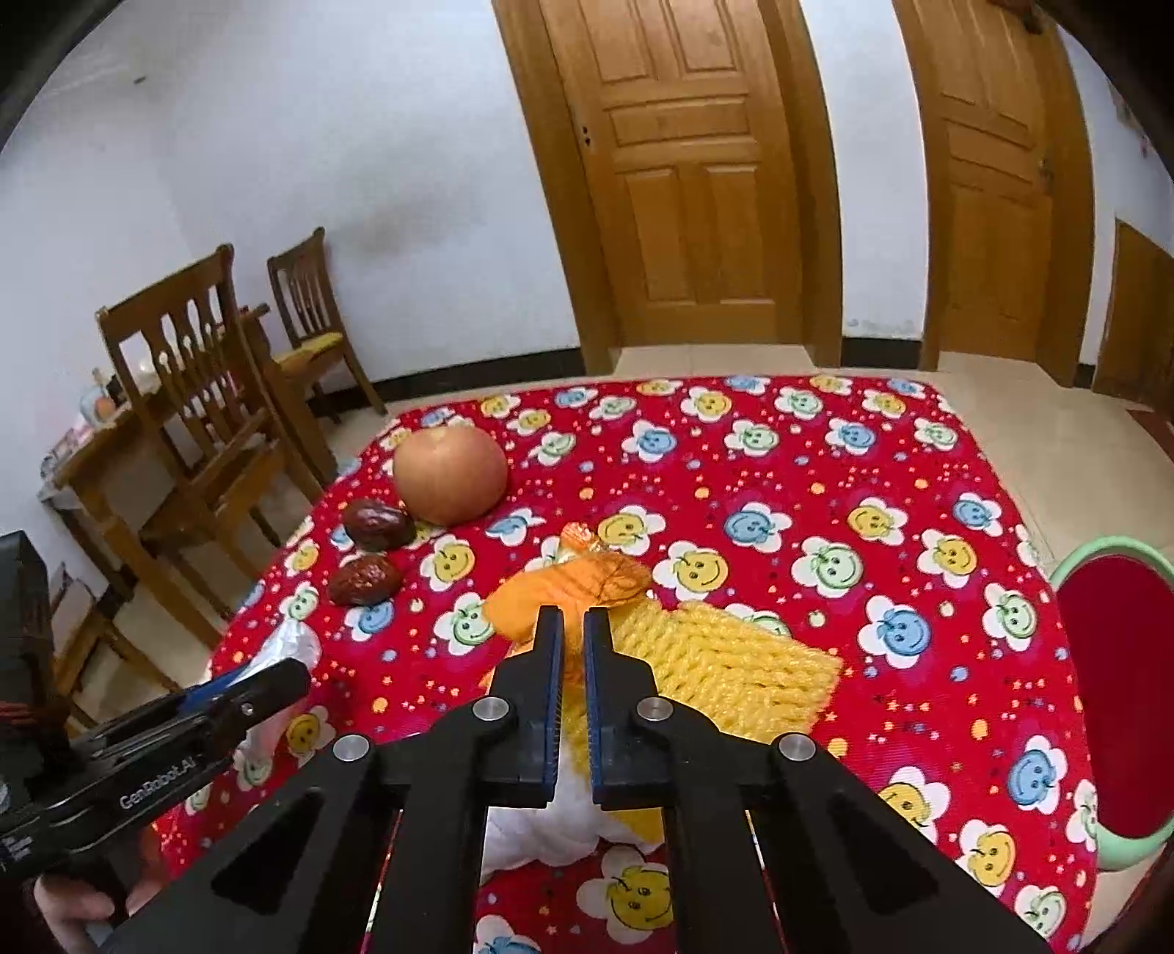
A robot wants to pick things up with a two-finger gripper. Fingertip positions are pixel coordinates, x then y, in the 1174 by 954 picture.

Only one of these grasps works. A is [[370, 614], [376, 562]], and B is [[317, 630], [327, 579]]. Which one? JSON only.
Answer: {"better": "A", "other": "slips"}

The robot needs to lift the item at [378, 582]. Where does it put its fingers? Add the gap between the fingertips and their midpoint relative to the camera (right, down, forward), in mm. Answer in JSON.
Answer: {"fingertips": [[338, 625], [404, 547]], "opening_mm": 69, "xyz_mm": [-131, 53, 266]}

